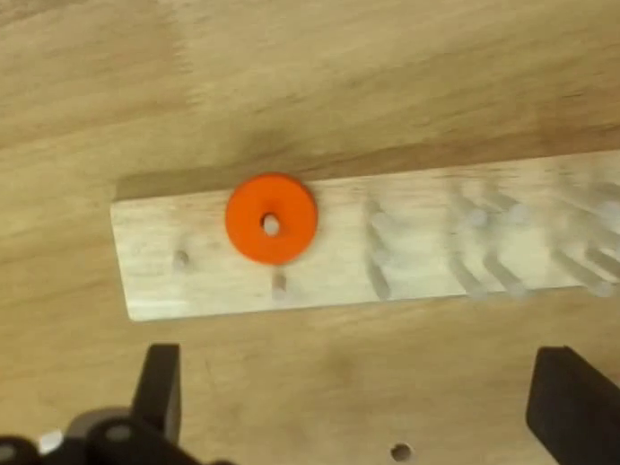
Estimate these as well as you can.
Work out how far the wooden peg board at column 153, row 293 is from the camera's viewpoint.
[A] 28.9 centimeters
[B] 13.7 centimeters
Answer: A
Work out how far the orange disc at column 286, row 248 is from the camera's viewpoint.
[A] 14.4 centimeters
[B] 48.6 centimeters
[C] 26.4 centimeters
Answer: C
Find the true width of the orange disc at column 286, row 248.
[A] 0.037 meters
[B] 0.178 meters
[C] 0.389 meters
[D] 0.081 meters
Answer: A
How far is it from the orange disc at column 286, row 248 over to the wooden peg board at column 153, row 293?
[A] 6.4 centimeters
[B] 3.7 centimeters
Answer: A
